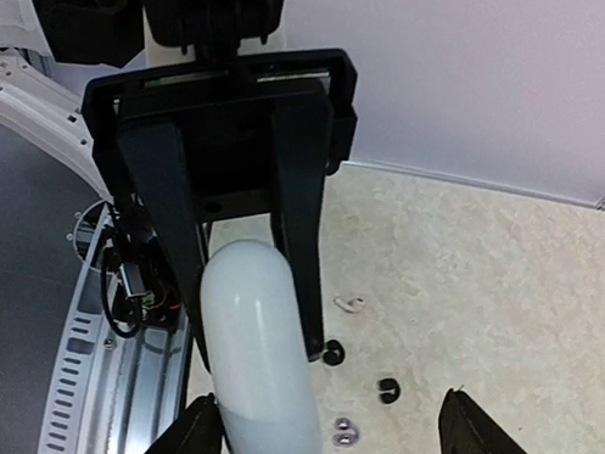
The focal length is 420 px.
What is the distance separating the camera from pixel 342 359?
0.409 m

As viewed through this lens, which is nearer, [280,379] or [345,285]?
[280,379]

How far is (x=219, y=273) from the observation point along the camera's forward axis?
0.340 feet

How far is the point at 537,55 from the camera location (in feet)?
1.441

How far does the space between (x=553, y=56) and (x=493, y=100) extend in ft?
0.346

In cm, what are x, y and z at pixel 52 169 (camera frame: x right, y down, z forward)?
(-32.2, -6.9, 46.6)

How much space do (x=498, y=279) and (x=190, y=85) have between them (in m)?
0.486

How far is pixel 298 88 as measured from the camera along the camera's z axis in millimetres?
131

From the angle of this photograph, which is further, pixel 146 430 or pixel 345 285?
pixel 345 285

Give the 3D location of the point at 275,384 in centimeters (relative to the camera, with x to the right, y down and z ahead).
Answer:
(-0.7, 3.7, 9.3)

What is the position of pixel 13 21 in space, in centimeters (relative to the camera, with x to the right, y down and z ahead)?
(-19.8, -13.4, 21.0)

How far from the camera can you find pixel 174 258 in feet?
0.367

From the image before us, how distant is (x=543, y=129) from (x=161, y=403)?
0.616m

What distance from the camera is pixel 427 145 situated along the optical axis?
1.926ft

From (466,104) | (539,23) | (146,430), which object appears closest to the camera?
(146,430)

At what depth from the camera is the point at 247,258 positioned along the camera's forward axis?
0.345ft

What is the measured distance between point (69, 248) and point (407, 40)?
45.7cm

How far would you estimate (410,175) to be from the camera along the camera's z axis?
1.873 ft

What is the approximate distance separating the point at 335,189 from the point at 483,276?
22.5 cm

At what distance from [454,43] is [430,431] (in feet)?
1.443

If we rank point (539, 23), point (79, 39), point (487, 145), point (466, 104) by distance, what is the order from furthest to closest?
point (487, 145) > point (466, 104) > point (539, 23) > point (79, 39)

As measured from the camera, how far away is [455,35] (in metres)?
0.432

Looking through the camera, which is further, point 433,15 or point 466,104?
point 466,104
